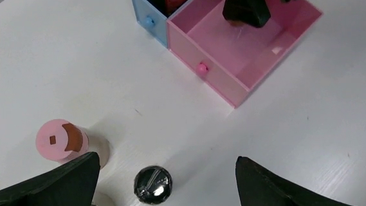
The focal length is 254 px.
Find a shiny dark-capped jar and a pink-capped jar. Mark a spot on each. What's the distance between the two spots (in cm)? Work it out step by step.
Shiny dark-capped jar: pixel (153, 184), depth ≈ 26.3 cm
Pink-capped jar: pixel (61, 139), depth ≈ 27.2 cm
Difference in the image plane ≈ 11.1 cm
Depth difference = 27.2 − 26.3 = 0.9 cm
Total distance = √(difference in the image plane² + depth difference²) = √(11.1² + 0.9²) = 11.1 cm
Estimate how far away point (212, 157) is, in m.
0.374
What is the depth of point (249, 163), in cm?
12.6
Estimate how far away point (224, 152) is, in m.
0.376
